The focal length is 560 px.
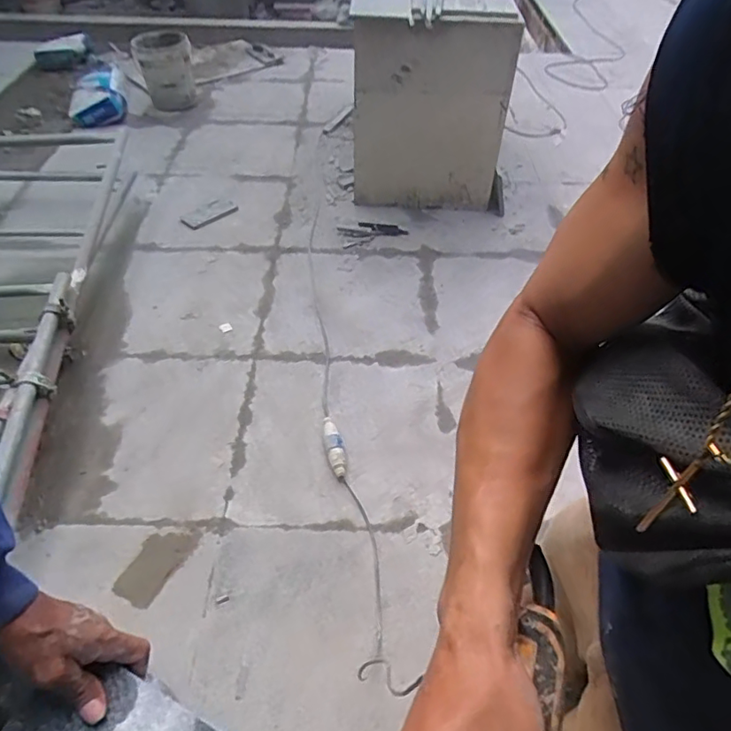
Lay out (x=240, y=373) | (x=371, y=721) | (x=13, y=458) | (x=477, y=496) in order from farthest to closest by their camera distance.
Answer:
(x=240, y=373) → (x=13, y=458) → (x=371, y=721) → (x=477, y=496)

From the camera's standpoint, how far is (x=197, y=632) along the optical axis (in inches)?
48.25

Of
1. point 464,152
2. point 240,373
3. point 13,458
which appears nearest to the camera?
point 13,458

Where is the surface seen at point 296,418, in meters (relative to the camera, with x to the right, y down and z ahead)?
(-0.204, 0.155, 1.638)

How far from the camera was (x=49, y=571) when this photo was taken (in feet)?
4.295

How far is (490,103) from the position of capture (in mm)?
1894

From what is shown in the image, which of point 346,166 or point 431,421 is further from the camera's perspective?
point 346,166

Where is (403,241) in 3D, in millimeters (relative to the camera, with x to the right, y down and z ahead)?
(144, -476, 2131)

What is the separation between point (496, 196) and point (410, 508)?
1.323 meters

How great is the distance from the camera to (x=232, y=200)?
226.8 centimetres

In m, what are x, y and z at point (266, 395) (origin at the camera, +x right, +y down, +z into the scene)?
(-0.300, 0.090, 1.694)

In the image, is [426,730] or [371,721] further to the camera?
[371,721]

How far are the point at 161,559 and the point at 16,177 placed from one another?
1885mm

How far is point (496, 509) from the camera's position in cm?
33.4

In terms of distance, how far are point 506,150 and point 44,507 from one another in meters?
2.272

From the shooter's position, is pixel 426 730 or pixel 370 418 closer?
pixel 426 730

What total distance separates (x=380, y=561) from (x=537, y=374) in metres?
1.084

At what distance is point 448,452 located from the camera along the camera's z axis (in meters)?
1.572

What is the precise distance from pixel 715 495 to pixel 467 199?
83.64 inches

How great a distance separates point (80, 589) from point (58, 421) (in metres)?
0.513

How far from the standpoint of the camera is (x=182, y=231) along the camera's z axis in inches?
86.04

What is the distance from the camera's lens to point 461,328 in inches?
72.43

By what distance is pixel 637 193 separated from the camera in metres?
0.294
